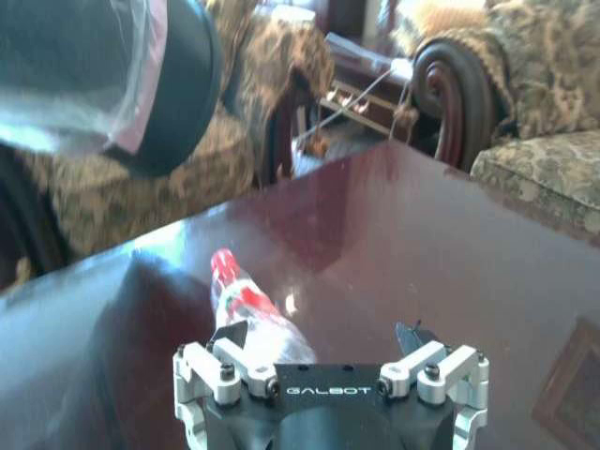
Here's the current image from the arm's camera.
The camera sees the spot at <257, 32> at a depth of 41.1 inches.
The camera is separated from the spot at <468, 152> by 43.0 inches.
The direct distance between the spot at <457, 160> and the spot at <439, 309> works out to 33.8 inches.
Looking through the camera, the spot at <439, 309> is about 16.2 inches away.
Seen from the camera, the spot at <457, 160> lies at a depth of 44.4 inches.
